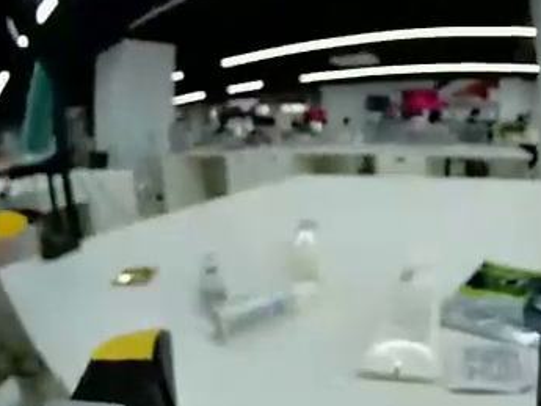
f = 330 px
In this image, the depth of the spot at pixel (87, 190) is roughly 1.988 metres.
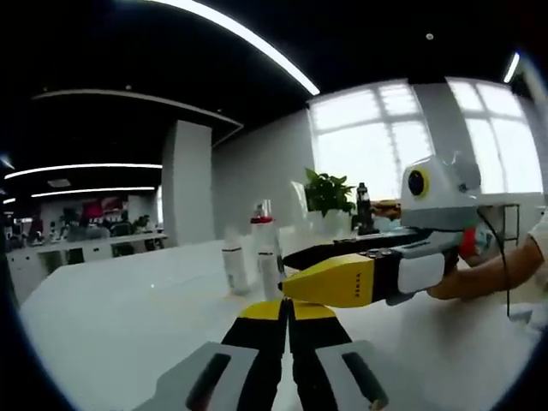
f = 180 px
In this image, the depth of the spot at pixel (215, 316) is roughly 0.217 metres.
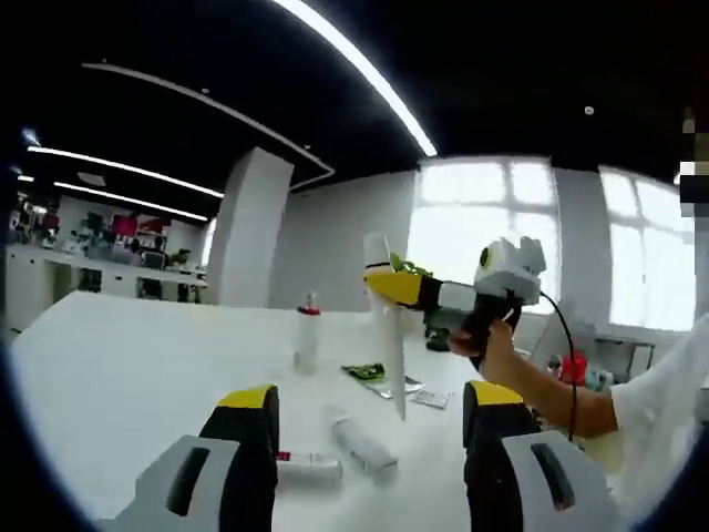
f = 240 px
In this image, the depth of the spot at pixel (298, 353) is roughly 0.437 metres.
